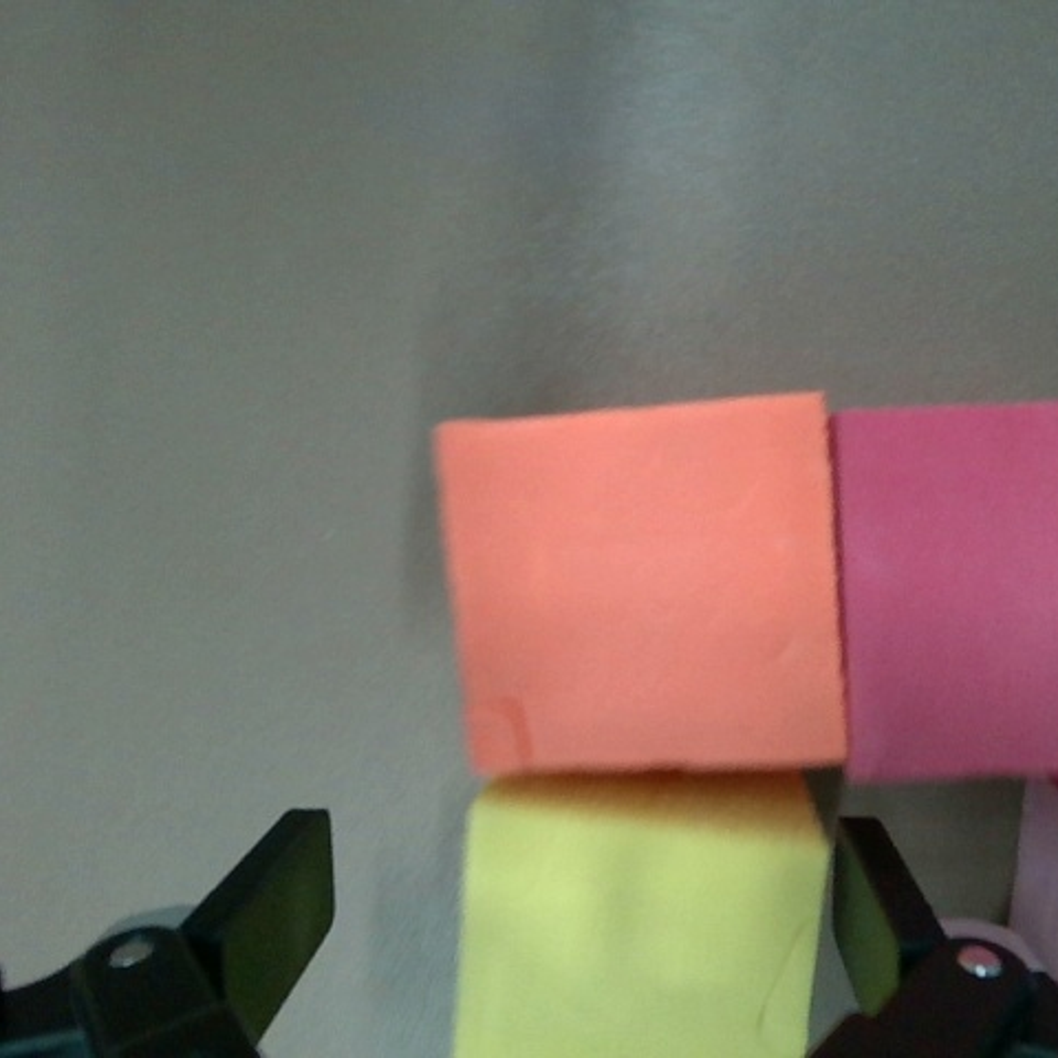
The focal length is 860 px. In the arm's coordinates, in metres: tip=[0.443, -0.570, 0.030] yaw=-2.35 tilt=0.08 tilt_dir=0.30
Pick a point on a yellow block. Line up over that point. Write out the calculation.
Yellow block: at (640, 924)
Where the gripper would land: (585, 861)
Error right in the image: about 0.013 m
Error up in the image: about 0.001 m
Image right, in the arm's axes = (cos(yaw), sin(yaw)) = (cos(-2.35), sin(-2.35)) = (-0.703, -0.711)
Image up, in the arm's axes = (-sin(yaw), cos(yaw)) = (0.711, -0.703)
Move = error right * image right + error up * image up = 0.013 * (-0.703, -0.711) + 0.001 * (0.711, -0.703) = (-0.008, -0.010) m
Goal = tip + move = (0.443, -0.570) + (-0.008, -0.010) = (0.435, -0.580) m
Length of the move = sqrt((-0.008)^2 + (-0.010)^2) = 0.013 m
Already lined up (within 0.02 m)? 0.013 < 0.02, so yes
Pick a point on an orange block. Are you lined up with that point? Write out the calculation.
Orange block: at (644, 571)
Where the gripper would land: (585, 861)
Error right in the image: about 0.015 m
Error up in the image: about 0.058 m
Image right, in the arm's axes = (cos(yaw), sin(yaw)) = (cos(-2.35), sin(-2.35)) = (-0.703, -0.711)
Image up, in the arm's axes = (-sin(yaw), cos(yaw)) = (0.711, -0.703)
Move = error right * image right + error up * image up = 0.015 * (-0.703, -0.711) + 0.058 * (0.711, -0.703) = (0.031, -0.051) m
Goal = tip + move = (0.443, -0.570) + (0.031, -0.051) = (0.474, -0.621) m
Length of the move = sqrt(0.031^2 + (-0.051)^2) = 0.060 m
Lined up (within 0.02 m)? 0.060 >= 0.02, so no
